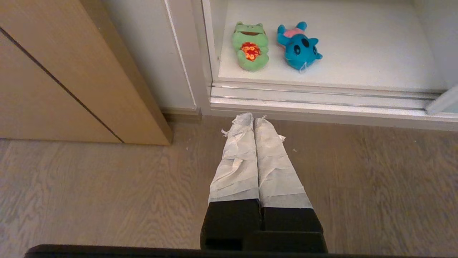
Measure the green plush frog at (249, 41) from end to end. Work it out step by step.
Real span ≈ 15.9 cm
Edge pixels: (249, 24), (251, 70)
Span in pixels = sqrt((251 - 249)^2 + (70 - 24)^2) = 46 px
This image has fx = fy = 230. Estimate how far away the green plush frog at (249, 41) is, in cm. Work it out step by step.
Distance = focal length * real span / span in pixels = 230 * 15.9 / 46 = 79.5 cm
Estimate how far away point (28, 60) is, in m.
0.408
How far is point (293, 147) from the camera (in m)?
0.760
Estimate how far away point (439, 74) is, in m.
0.792
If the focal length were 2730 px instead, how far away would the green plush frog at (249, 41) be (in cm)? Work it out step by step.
Distance = focal length * real span / span in pixels = 2730 * 15.9 / 46 = 943.6 cm
